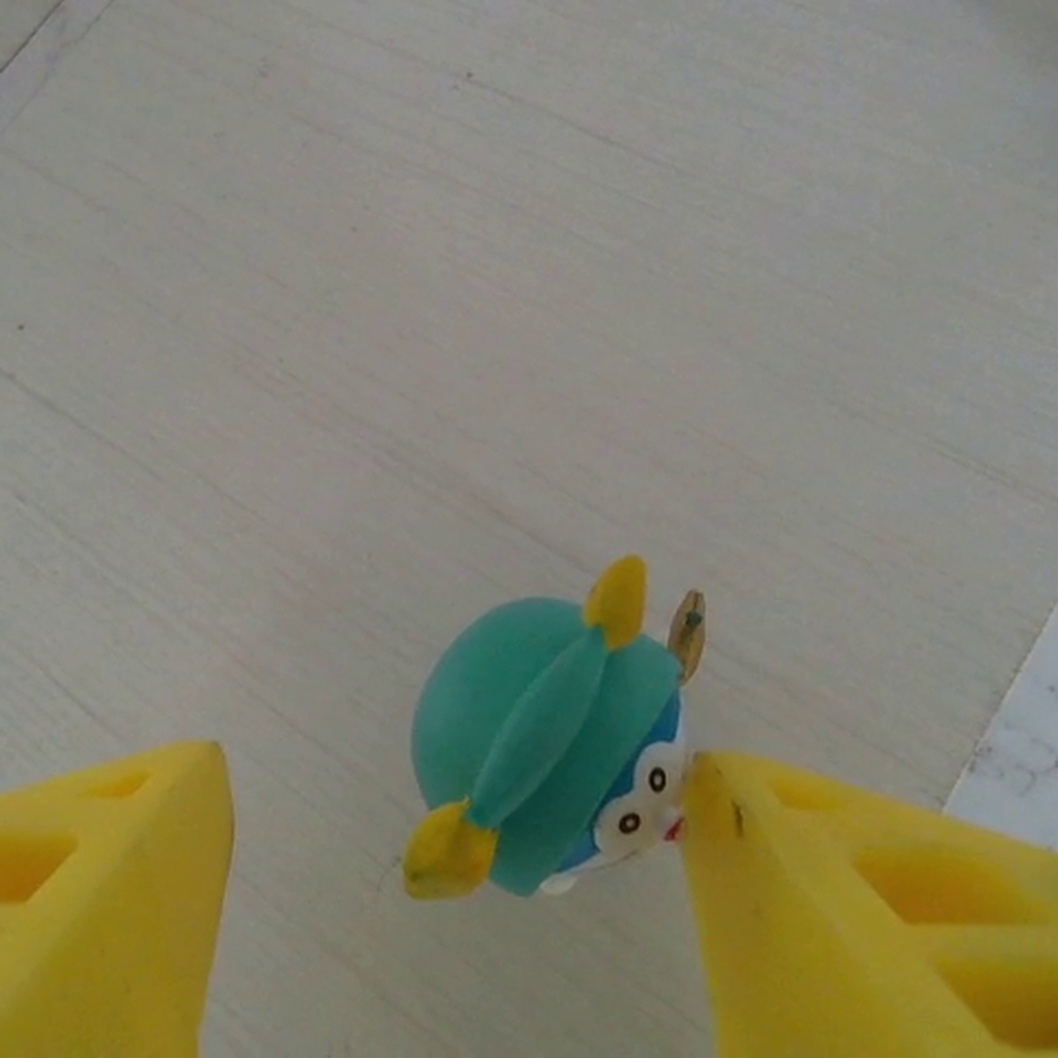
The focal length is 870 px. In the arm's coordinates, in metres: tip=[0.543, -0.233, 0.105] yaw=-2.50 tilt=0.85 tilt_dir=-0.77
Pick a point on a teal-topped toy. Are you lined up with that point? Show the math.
Teal-topped toy: pixel (554, 739)
Going straight down, the gripper lands at: (459, 794)
Error right in the image ≈ 0.012 m
Error up in the image ≈ 0.005 m
Image right, in the arm's axes = (cos(yaw), sin(yaw)) = (cos(-2.50), sin(-2.50)) = (-0.801, -0.598)
Image up, in the arm's axes = (-sin(yaw), cos(yaw)) = (0.598, -0.801)
Move = error right · image right + error up · image up = 0.012 · (-0.801, -0.598) + 0.005 · (0.598, -0.801) = (-0.007, -0.011) m
Goal = tip + move = (0.543, -0.233) + (-0.007, -0.011) = (0.536, -0.244) m
Distance to move = √((-0.007)² + (-0.011)²) = 0.013 m
Lined up (within 0.02 m)? 0.013 < 0.02, so yes
